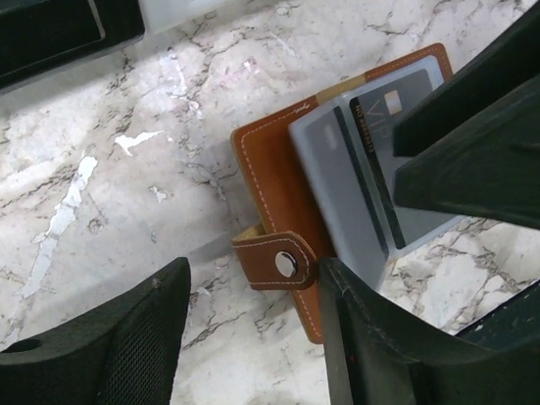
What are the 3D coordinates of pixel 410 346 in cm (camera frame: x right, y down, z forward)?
(2.4, 2.4, 7.1)

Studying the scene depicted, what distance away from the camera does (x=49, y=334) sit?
0.08 metres

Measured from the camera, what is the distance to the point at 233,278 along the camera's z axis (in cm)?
20.9

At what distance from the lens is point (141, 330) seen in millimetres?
92

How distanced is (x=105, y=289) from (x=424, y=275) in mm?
181

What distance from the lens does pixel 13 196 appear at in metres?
0.17

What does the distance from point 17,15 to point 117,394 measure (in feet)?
0.39

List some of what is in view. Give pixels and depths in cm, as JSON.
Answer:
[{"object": "tabletop", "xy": [2, 169], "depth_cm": 16.8}]

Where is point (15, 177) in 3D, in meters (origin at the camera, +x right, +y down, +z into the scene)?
(-0.102, -0.010, 0.170)

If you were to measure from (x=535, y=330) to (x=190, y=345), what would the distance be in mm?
253

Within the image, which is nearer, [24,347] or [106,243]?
[24,347]

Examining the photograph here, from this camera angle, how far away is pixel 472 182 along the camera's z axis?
0.408 ft

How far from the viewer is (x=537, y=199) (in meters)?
0.12

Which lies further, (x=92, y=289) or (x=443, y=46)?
(x=443, y=46)

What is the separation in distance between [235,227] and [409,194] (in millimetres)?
98

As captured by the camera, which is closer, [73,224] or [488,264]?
[73,224]

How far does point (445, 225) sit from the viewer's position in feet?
0.79

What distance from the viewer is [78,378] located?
6.2cm
